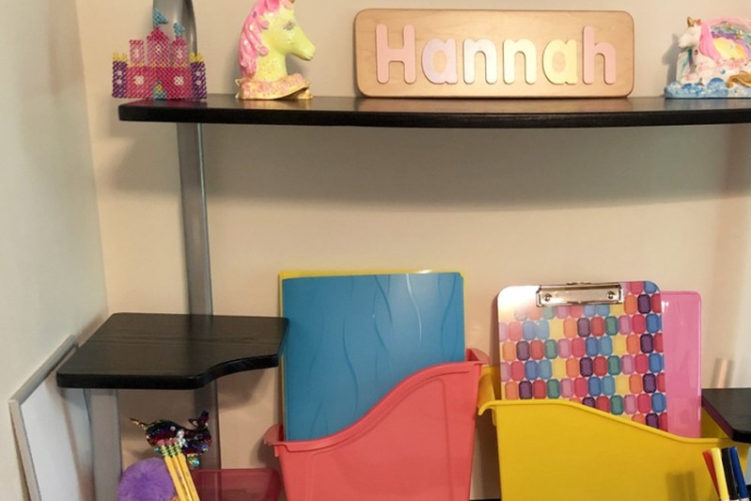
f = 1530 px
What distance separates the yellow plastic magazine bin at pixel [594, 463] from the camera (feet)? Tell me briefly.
Maybe 6.0 ft.
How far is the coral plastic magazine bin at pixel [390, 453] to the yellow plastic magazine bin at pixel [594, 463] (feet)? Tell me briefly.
The distance is about 0.8 ft.
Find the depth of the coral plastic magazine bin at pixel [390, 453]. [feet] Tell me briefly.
Roughly 5.9 ft from the viewpoint.
